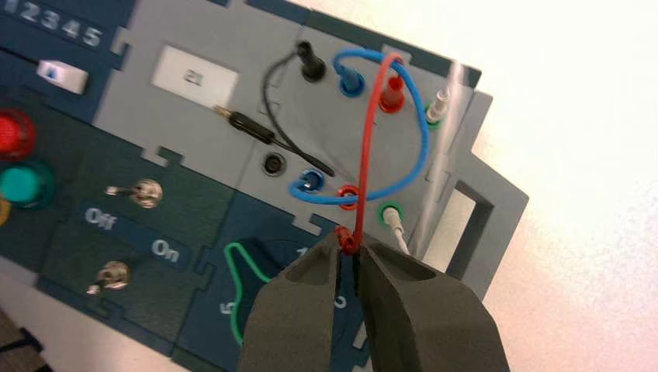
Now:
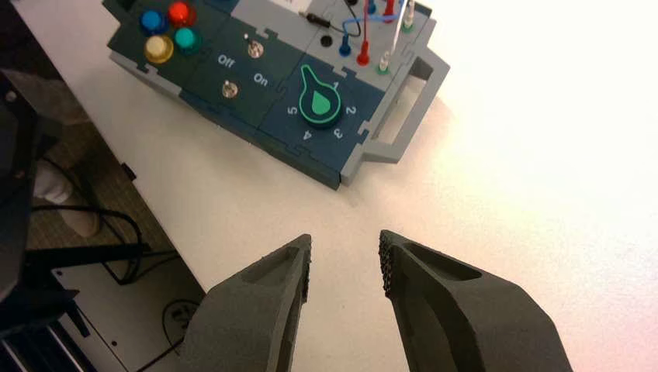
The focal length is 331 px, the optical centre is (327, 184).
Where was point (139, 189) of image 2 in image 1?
[50, 363]
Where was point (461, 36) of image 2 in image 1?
[522, 70]
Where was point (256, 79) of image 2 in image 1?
[157, 251]
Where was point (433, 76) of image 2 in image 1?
[497, 217]
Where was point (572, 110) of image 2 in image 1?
out of view
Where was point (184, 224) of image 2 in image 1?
out of view
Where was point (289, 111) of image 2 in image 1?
[223, 309]
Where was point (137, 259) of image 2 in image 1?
hidden
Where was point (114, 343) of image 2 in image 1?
out of view
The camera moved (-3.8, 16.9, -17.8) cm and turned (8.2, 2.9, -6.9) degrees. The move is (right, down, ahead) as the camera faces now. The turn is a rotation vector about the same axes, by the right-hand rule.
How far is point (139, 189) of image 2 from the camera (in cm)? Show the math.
In image 1: (50, 363)
Lens distortion: small
Without the rotation = (50, 363) rotated by (-8.2, -2.9, 6.9) degrees = (-33, 399)
Shift in y = 399 - 189 = 210 px
Pixels from centre = 399 - 184 = 215 px
Depth = (focal length · move down - pixels from centre · move ahead) / shift = (331 · 16.9 - 215 · (-17.8)) / 210 = (5593.9 - (-3827)) / 210 = 9420.9 / 210 = 44.9 cm
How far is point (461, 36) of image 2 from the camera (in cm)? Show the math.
In image 1: (522, 70)
Lens distortion: small
Without the rotation = (522, 70) rotated by (-8.2, -2.9, 6.9) degrees = (503, 145)
Shift in y = 145 - 36 = 109 px
Pixels from centre = 145 - 184 = -39 px
Depth = (focal length · move down - pixels from centre · move ahead) / shift = (331 · 16.9 - (-39) · (-17.8)) / 109 = (5593.9 - 694.2) / 109 = 4899.7 / 109 = 45.0 cm
